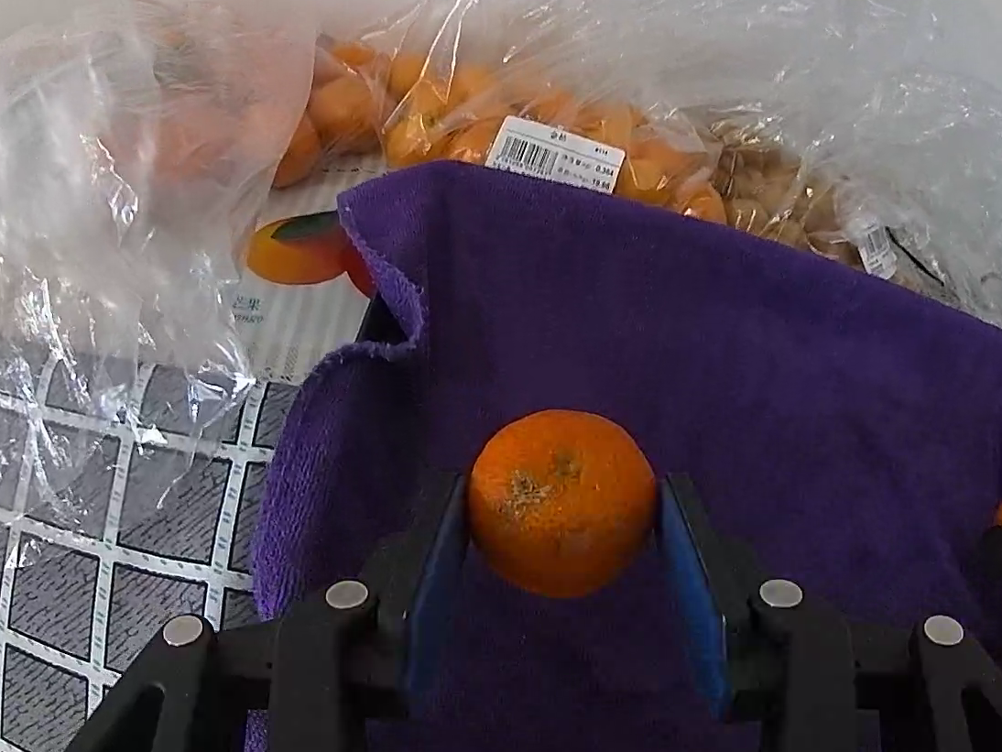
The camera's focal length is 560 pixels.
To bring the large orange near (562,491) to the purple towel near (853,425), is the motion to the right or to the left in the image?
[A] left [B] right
B
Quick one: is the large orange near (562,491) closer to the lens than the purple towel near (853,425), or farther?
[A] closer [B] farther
A
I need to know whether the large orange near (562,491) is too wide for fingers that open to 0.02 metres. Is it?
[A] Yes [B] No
A
